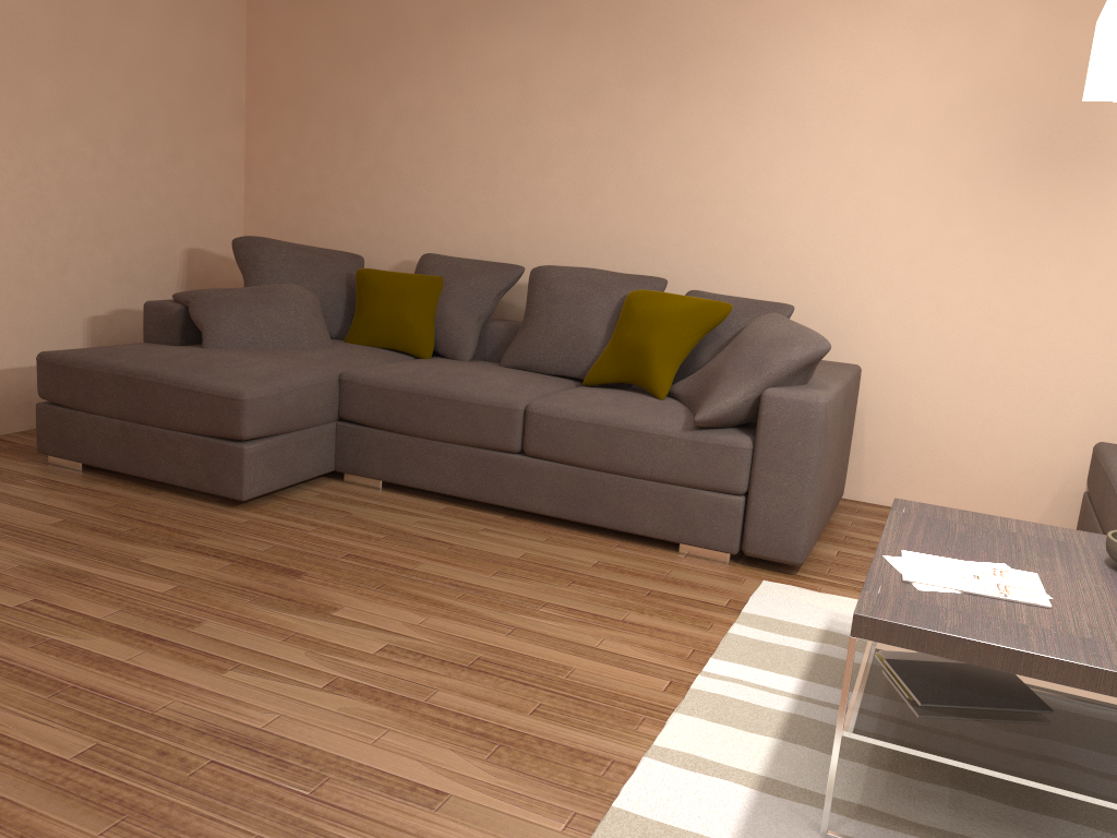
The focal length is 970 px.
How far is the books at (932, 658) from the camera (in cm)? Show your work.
Opposite edges: (876, 654), (1006, 673)
Actual size ≈ 34.5 cm
Size in pixels = √((1006 − 876)² + (673 − 654)²) = 131 px
Distance = focal length × actual size / size in pixels = 970 × 34.5 / 131 = 255.5 cm
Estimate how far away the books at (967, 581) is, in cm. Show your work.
Opposite edges: (894, 568), (1044, 588)
Actual size ≈ 38.2 cm
Size in pixels = √((1044 − 894)² + (588 − 568)²) = 151 px
Distance = focal length × actual size / size in pixels = 970 × 38.2 / 151 = 245.4 cm
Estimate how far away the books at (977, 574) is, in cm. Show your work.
Opposite edges: (891, 566), (1043, 587)
Actual size ≈ 38.8 cm
Size in pixels = √((1043 − 891)² + (587 − 566)²) = 153 px
Distance = focal length × actual size / size in pixels = 970 × 38.8 / 153 = 246.0 cm
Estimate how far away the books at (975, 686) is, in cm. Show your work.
Opposite edges: (877, 655), (1051, 711)
Actual size ≈ 46.6 cm
Size in pixels = √((1051 − 877)² + (711 − 655)²) = 183 px
Distance = focal length × actual size / size in pixels = 970 × 46.6 / 183 = 247.0 cm
